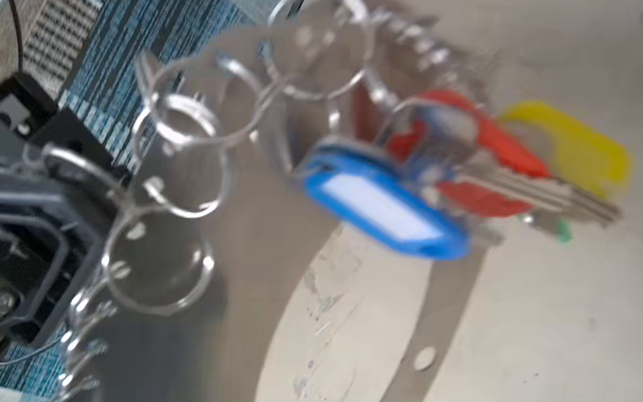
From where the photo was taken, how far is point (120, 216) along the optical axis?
9.8cm

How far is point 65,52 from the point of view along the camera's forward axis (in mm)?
614

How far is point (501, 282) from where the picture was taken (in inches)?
11.62

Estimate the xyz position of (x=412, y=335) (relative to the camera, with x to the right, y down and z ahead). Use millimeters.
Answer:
(63, 90, 322)

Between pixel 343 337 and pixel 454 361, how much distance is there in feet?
0.33

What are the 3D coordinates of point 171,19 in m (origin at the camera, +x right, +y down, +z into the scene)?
(-0.234, -0.260, 0.689)

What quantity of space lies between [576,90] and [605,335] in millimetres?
154

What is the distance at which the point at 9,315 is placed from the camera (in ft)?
0.42

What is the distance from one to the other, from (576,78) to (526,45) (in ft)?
0.19

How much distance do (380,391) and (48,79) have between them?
0.59 m

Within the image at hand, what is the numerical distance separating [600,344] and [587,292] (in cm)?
2.7

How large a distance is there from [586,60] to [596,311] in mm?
162

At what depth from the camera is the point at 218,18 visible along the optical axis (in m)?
0.73

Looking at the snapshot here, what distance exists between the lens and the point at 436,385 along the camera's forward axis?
29.5 centimetres

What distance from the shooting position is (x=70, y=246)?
0.10 m

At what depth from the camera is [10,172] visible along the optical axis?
100 mm

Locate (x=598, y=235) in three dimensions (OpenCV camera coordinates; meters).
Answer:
(0.154, 0.019, 0.269)

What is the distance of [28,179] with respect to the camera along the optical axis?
0.10 meters
